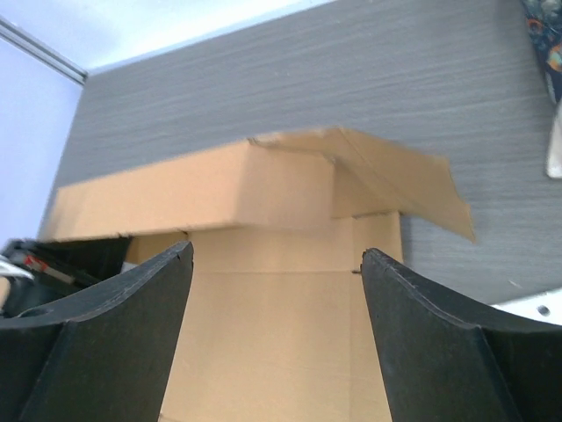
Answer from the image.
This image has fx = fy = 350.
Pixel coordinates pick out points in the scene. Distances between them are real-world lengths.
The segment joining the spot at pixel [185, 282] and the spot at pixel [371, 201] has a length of 9.3 inches.
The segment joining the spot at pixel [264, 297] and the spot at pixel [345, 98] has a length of 10.5 inches.
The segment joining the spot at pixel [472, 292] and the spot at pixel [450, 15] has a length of 12.4 inches.
